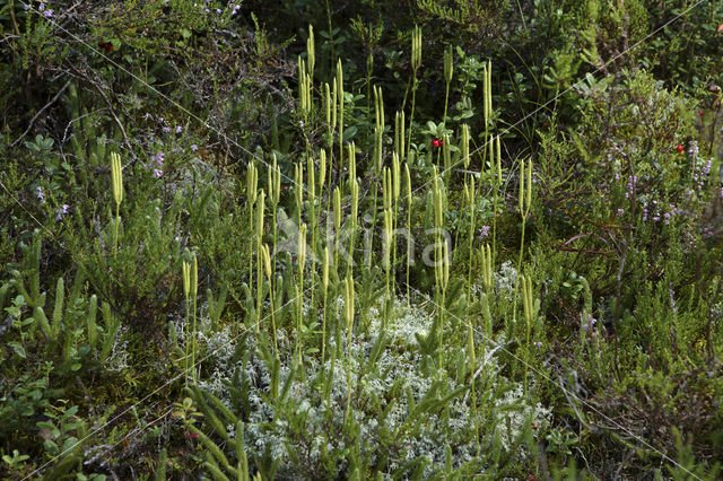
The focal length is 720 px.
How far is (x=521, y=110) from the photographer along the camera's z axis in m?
4.29

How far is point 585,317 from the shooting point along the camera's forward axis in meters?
2.95

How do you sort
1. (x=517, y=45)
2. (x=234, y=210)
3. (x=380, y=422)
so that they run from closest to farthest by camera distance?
(x=380, y=422)
(x=234, y=210)
(x=517, y=45)

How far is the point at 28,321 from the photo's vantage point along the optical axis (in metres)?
2.82

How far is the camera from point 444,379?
276cm

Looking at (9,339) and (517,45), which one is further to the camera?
(517,45)

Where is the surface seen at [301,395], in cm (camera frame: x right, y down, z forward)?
(-23, 60, 277)

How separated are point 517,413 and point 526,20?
8.82 feet

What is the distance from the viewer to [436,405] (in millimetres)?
2588

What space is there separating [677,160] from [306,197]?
2085mm

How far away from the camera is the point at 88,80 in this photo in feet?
12.9

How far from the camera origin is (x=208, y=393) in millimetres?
2611

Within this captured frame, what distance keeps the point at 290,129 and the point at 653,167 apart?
6.77ft

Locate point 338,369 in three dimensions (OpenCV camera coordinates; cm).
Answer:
(-9, 52, 289)

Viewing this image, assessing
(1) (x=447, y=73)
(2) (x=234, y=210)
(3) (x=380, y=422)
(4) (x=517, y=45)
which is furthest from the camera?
(4) (x=517, y=45)

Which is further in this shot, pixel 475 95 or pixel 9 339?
pixel 475 95

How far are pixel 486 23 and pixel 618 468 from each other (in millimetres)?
2693

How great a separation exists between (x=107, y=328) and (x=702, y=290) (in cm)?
245

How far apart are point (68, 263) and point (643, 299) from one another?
104 inches

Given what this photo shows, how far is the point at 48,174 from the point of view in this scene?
367cm

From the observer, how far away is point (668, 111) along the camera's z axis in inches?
155

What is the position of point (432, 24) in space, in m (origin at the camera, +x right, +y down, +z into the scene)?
(0.44, -1.34, 4.44)
